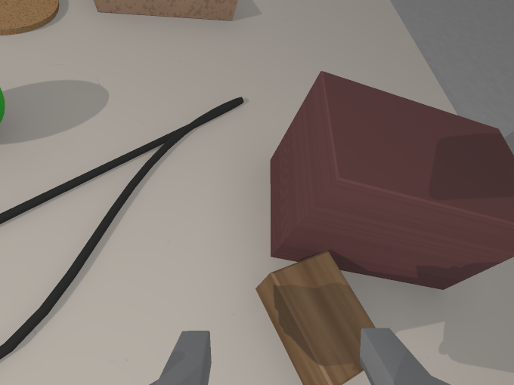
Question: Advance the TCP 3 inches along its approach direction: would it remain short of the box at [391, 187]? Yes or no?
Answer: No

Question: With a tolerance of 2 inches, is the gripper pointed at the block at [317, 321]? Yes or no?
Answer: Yes

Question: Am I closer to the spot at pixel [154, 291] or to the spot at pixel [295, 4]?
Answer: The spot at pixel [154, 291]

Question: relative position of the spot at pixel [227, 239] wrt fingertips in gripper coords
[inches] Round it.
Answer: 1 inch to the left, 0 inches up, 3 inches forward

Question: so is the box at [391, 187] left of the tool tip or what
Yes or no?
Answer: No

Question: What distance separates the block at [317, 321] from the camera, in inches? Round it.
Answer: 6 inches

